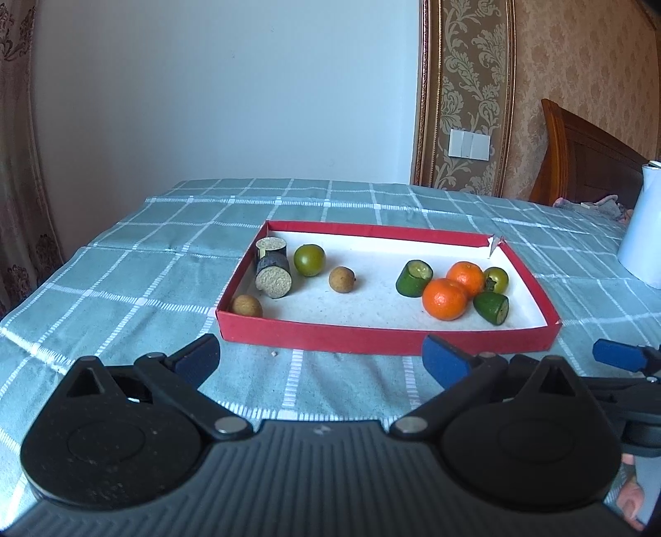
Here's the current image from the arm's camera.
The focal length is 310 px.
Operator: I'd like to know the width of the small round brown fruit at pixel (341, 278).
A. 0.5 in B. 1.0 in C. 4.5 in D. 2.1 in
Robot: B. 1.0 in
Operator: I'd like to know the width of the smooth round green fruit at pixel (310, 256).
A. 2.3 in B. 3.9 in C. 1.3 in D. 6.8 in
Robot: C. 1.3 in
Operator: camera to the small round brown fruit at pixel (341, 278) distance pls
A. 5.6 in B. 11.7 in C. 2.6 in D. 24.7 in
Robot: B. 11.7 in
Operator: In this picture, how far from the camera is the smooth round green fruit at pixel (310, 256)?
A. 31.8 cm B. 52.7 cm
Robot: A. 31.8 cm
